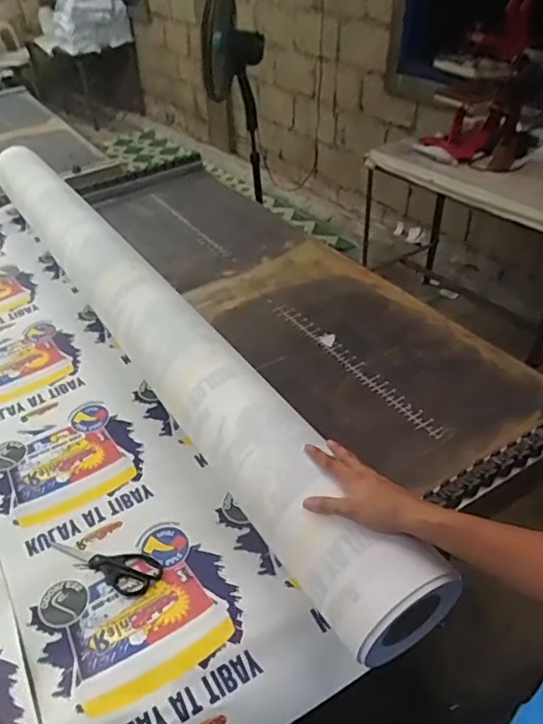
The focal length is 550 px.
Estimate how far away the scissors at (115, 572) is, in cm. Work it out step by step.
Opposite edges: (54, 548), (159, 562)
Actual size across the view ≈ 16.8 cm
Size in pixels = √((159 - 54)² + (562 - 548)²) = 106 px
Distance = focal length · actual size / size in pixels = 550 · 16.8 / 106 = 87.2 cm
